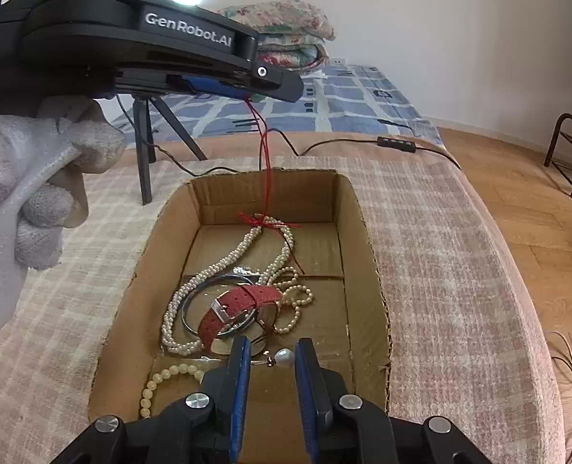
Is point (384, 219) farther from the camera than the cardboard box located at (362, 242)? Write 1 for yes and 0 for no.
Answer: 1
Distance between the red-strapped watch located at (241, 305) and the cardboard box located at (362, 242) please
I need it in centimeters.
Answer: 10.7
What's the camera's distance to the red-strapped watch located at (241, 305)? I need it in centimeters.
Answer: 18.4
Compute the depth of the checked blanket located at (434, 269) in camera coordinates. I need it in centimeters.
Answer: 27.0
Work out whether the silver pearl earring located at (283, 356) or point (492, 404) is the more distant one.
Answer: point (492, 404)
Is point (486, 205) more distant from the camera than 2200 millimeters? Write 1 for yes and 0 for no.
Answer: 0
